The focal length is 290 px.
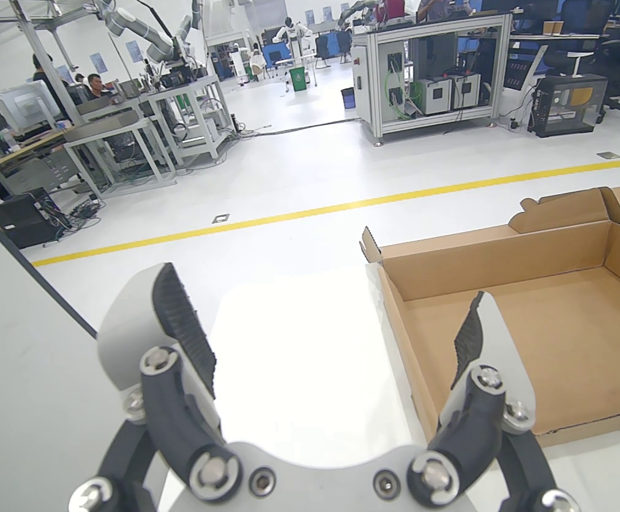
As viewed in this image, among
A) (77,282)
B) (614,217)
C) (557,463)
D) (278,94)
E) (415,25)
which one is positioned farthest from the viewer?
(278,94)

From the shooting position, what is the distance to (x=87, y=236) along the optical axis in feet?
8.751

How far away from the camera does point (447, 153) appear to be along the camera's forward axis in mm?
2521

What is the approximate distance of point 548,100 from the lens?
2.337 m

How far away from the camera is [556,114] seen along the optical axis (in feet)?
7.820

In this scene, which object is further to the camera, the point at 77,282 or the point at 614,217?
the point at 77,282

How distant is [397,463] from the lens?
0.190 feet

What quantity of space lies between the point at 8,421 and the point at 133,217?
279.6 centimetres

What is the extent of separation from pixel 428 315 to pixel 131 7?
5202 millimetres

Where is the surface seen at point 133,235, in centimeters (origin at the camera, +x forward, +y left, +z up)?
(248.2, 146.6, 17.0)

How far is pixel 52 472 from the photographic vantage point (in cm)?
39.3

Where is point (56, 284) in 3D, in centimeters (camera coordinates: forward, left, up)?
(210.2, 183.8, -20.2)

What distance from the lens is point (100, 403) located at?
0.527 m

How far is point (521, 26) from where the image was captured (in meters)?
2.454

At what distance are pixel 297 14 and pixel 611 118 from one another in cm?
556.6

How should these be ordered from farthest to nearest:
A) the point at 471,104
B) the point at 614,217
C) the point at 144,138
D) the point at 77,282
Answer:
1. the point at 144,138
2. the point at 471,104
3. the point at 77,282
4. the point at 614,217

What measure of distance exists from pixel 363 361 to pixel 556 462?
19.9 cm

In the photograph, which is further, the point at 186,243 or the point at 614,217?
the point at 186,243

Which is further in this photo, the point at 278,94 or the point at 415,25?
the point at 278,94

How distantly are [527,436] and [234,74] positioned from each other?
25.785ft

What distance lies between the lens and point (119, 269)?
207.9 centimetres

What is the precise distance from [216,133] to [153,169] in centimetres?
93.8

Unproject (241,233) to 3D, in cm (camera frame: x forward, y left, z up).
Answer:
(213.0, 48.7, 15.7)
